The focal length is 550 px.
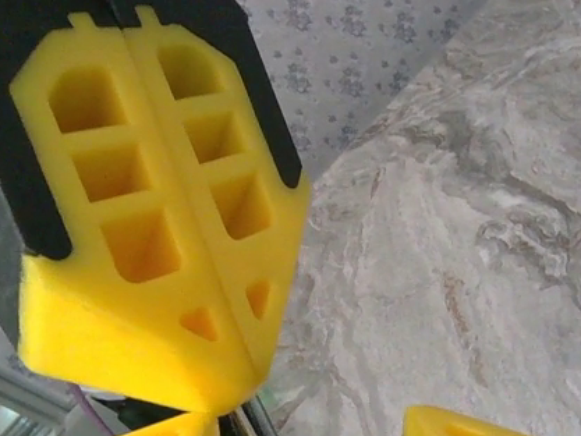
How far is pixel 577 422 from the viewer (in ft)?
1.124

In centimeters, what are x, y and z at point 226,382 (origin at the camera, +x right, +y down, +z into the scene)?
(-0.9, 2.3, 7.5)

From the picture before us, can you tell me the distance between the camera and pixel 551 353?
0.384 meters

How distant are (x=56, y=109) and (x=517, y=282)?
0.430 metres

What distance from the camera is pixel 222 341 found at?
75mm

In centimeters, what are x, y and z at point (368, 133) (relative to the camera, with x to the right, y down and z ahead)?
(10.9, -11.8, 75.5)

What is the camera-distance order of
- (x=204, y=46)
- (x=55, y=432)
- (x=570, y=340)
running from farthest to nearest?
(x=55, y=432) > (x=570, y=340) > (x=204, y=46)

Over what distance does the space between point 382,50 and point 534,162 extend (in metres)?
0.363

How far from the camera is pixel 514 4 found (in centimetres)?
71.0

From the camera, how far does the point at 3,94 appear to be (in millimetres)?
72

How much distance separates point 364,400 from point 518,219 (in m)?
0.212

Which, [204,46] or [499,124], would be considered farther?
[499,124]

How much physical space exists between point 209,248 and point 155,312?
0.039 feet

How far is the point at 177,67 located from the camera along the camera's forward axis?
9.0 cm

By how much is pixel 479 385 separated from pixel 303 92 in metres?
0.503

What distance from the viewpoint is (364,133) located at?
76.4cm

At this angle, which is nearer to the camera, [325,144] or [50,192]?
[50,192]

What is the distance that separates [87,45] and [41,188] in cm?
2.3

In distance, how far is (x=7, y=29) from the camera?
0.246 ft

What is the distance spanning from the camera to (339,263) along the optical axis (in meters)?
0.614

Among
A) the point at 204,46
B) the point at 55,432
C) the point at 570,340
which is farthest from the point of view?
the point at 55,432

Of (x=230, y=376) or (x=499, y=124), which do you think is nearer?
(x=230, y=376)

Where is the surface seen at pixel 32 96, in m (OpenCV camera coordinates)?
(-0.034, -0.016, 0.073)
